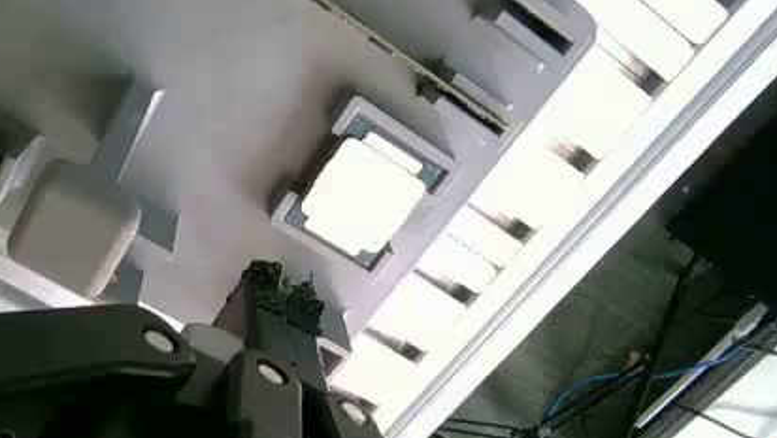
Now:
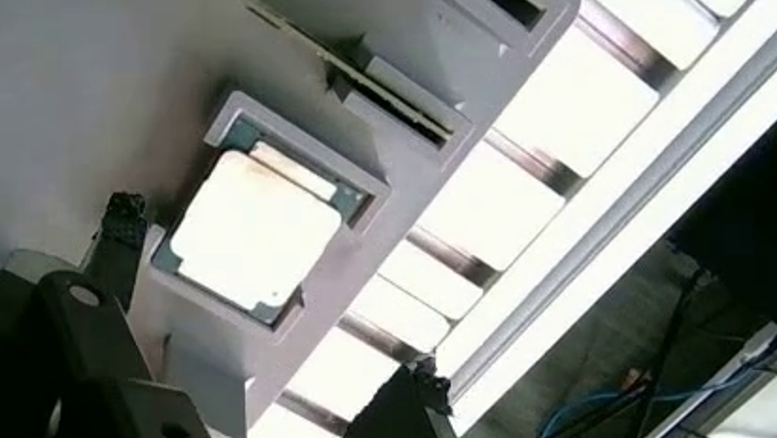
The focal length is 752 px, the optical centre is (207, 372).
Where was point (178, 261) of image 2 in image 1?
[305, 218]
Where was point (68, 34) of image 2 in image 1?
[237, 56]
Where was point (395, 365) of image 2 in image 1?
[453, 302]
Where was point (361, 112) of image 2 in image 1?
[445, 111]
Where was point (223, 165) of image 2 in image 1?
[343, 148]
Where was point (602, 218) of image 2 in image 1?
[611, 188]
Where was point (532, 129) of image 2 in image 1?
[560, 123]
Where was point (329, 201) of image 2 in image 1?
[416, 174]
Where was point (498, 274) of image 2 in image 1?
[533, 232]
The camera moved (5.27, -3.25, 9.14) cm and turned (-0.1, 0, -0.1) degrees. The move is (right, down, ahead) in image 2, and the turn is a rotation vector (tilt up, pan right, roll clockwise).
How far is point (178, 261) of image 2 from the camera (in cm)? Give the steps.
Same point in image 1: (305, 218)
Lens distortion: small
Without the rotation = (305, 218) rotated by (0.1, 0, 0.1) degrees = (305, 217)
Disparity in x = 305 − 178 = 127 px
Pixels from centre = 305 − 207 = 98 px
Depth = (focal length × move right − pixels from centre × move ahead) ÷ disparity = (752 × 5.27 − 98 × 9.14) ÷ 127 = (3963.04 − 895.72) ÷ 127 = 3067.32 ÷ 127 = 24.2 cm
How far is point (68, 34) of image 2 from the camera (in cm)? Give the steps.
Same point in image 1: (237, 56)
Lens distortion: small
Without the rotation = (237, 56) rotated by (0.1, 0, 0.1) degrees = (238, 55)
Disparity in x = 238 − 68 = 170 px
Pixels from centre = 238 − 207 = 31 px
Depth = (focal length × move right − pixels from centre × move ahead) ÷ disparity = (752 × 5.27 − 31 × 9.14) ÷ 170 = (3963.04 − 283.34) ÷ 170 = 3679.7 ÷ 170 = 21.6 cm
